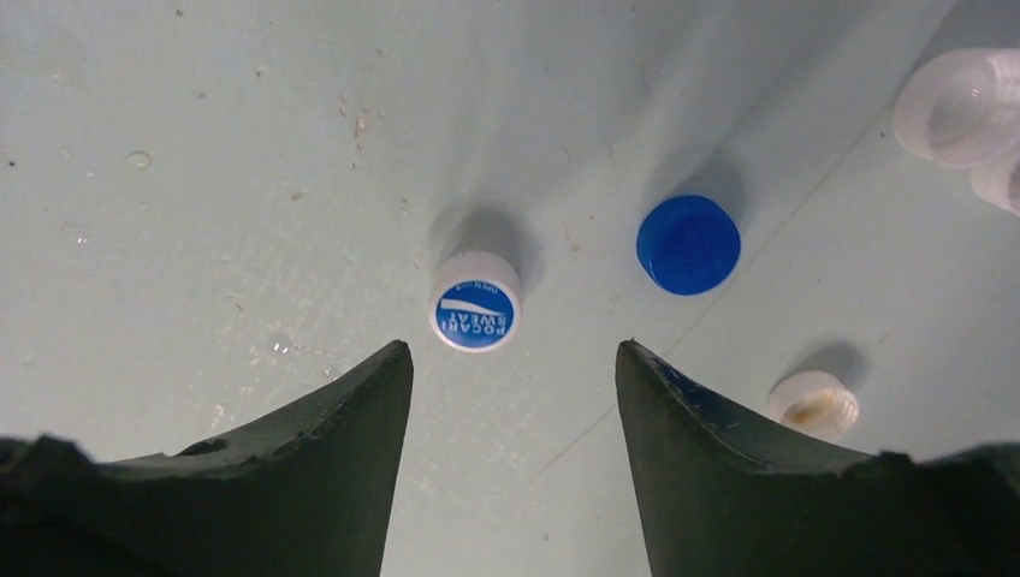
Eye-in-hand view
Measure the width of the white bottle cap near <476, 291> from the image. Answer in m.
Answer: 0.028
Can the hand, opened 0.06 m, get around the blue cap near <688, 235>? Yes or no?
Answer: Yes
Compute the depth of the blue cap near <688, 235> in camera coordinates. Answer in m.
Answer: 0.158
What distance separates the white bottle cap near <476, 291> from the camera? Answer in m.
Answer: 0.158
